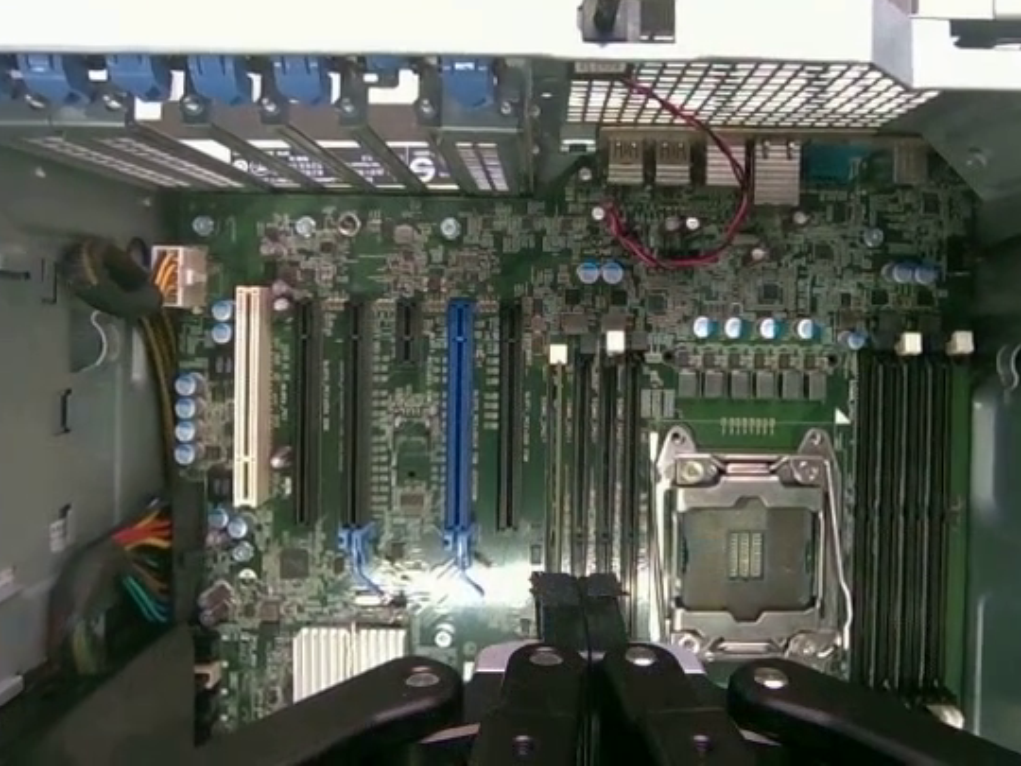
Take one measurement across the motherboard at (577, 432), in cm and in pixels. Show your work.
Real size ≈ 31.7 cm
Opposite edges: (176, 458), (965, 407)
Size in the image = √((965 - 176)² + (458 - 407)²) = 791 px
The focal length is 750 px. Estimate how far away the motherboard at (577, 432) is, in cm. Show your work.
Distance from the camera = focal length × real size / size in the image = 750 × 31.7 / 791 = 30.1 cm
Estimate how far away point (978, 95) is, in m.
0.211
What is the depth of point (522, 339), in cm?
30.1
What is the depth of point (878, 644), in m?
0.299
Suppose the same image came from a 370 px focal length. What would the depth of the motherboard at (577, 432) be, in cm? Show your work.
Distance from the camera = focal length × real size / size in the image = 370 × 31.7 / 791 = 14.8 cm
